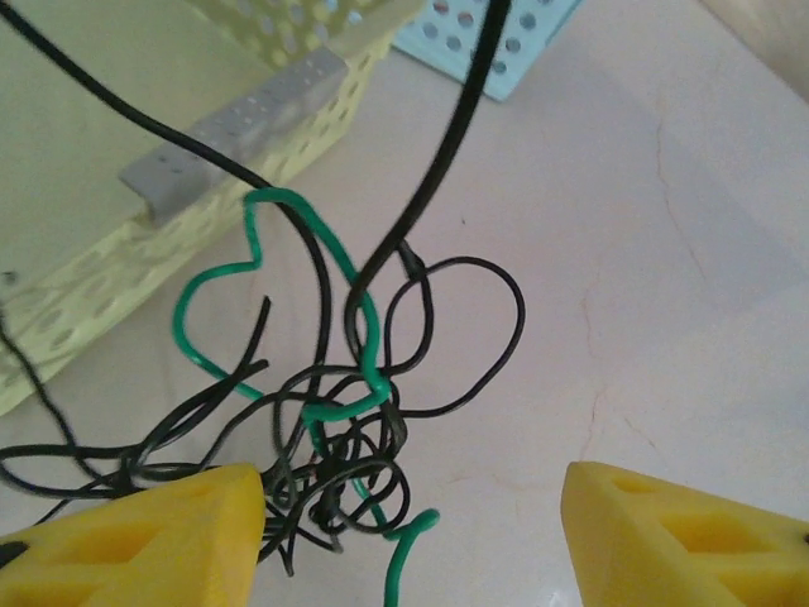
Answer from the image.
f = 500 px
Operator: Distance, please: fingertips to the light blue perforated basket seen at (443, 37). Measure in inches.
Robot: about 10.3 inches
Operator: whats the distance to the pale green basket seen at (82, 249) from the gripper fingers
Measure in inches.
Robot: about 3.4 inches
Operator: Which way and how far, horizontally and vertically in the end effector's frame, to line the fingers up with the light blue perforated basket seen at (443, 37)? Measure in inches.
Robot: right by 0.7 inches, up by 3.4 inches
